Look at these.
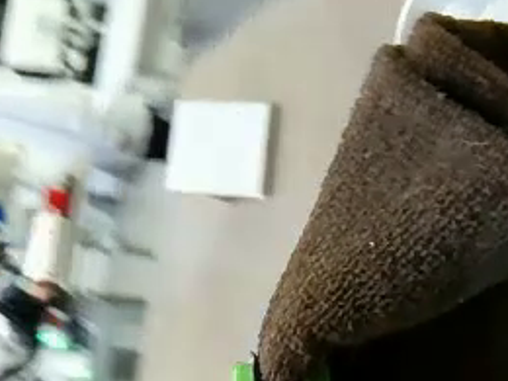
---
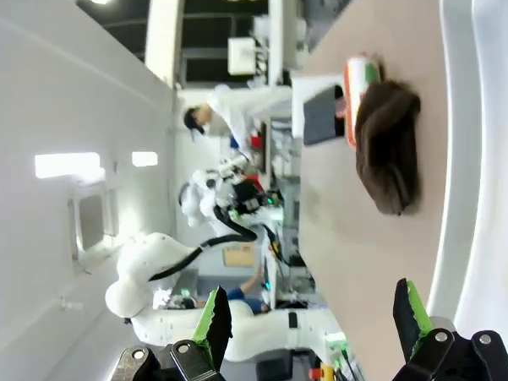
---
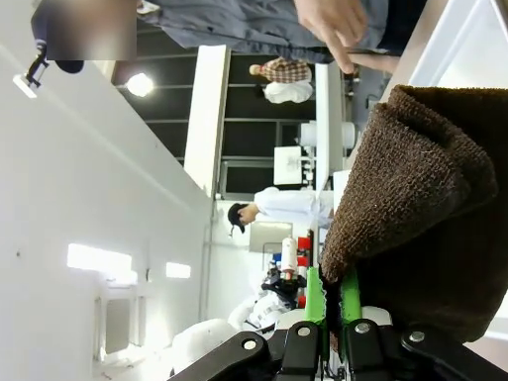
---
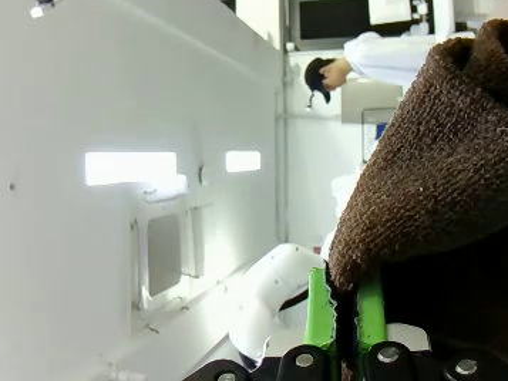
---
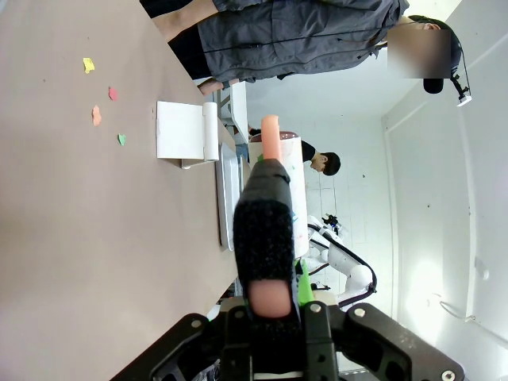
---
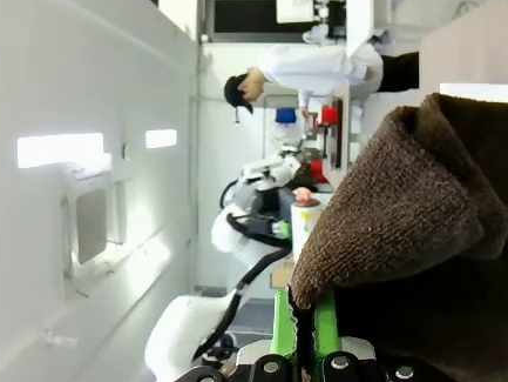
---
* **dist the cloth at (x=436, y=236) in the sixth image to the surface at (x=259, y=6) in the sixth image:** 634.4cm
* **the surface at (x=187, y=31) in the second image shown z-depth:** 572.0cm
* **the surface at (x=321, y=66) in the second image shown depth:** 69.6cm
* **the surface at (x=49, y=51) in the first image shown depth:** 507.5cm
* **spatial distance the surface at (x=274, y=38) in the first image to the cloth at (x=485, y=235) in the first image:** 74.5cm
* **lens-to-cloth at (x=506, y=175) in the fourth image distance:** 11.1cm
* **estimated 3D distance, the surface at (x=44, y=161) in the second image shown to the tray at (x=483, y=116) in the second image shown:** 259.0cm
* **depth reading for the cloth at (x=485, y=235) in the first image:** 11.4cm
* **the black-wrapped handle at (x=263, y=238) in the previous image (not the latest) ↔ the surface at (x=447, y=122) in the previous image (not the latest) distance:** 317.1cm
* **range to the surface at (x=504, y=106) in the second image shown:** 16.2cm
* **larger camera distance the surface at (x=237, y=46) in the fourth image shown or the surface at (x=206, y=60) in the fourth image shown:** The surface at (x=237, y=46) in the fourth image shown
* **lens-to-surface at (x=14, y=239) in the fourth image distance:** 204.3cm
